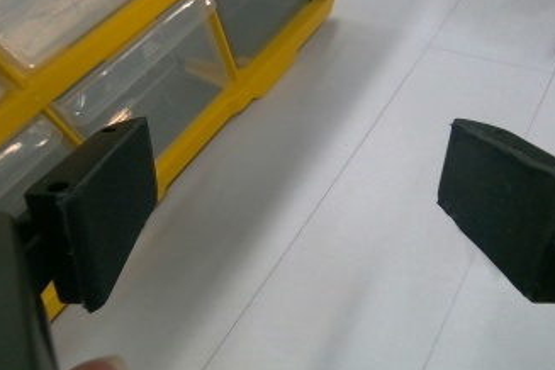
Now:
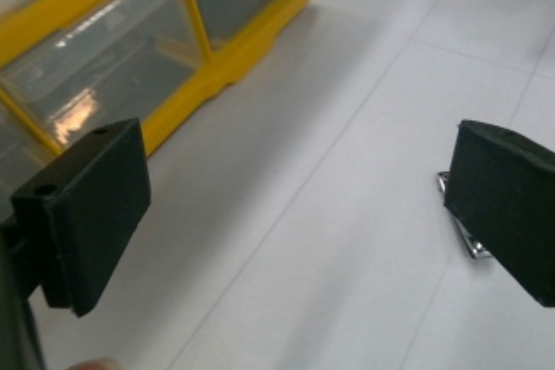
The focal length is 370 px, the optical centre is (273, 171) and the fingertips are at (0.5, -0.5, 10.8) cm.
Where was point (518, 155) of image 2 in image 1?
[508, 153]
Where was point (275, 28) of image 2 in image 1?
[297, 43]
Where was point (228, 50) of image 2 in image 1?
[252, 66]
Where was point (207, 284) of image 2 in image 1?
[240, 286]
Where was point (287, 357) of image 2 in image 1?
[316, 354]
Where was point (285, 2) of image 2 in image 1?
[306, 18]
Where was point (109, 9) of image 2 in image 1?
[145, 39]
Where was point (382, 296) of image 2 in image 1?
[406, 295]
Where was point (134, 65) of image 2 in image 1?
[167, 86]
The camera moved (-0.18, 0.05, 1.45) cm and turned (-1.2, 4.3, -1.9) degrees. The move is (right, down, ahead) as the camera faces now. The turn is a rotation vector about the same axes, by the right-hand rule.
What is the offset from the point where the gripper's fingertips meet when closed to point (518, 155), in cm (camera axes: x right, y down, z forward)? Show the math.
In image 1: (508, 153)
Lens distortion: small
Without the rotation = (508, 153) rotated by (1.2, -4.3, 1.9) degrees = (472, 153)
Parallax in x = 472 − 518 = -46 px
Pixels from centre = 472 − 273 = 199 px
Depth = (focal length × move right − pixels from centre × move ahead) ÷ parallax = (370 × (-0.18) − 199 × 1.45) ÷ (-46) = (-66.6 − 288.55) ÷ (-46) = -355.15 ÷ (-46) = 7.7 cm
Right of the camera = (x − centre x) × depth ÷ focal length = (518 − 273) × 7.7 ÷ 370 = 5.1 cm
Down from the camera = (y − centre y) × depth ÷ focal length = (155 − 171) × 7.7 ÷ 370 = -0.3 cm
Offset = (right, down, depth) − fingertips = (5.1, -0.3, 7.7) − (0.5, -0.5, 10.8) = (4.6, 0.2, -3.1) cm
If I closed now, would that point be between the fingertips? maybe
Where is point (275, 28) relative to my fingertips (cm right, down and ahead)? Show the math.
In image 1: (297, 43)
Lens distortion: small
Without the rotation = (297, 43) rotated by (1.2, -4.3, 1.9) degrees = (274, 35)
Parallax in y = 35 − 28 = 7 px, too small to triangulate
Depth ≈ 30.6 cm
Right of the camera ≈ 0.2 cm
Down from the camera ≈ -12.0 cm
Offset = (right, down, depth) − fingertips = (0.2, -12.0, 30.6) − (0.5, -0.5, 10.8) = (-0.3, -11.5, 19.8) cm
If I closed now, would that point be between the fingertips? no
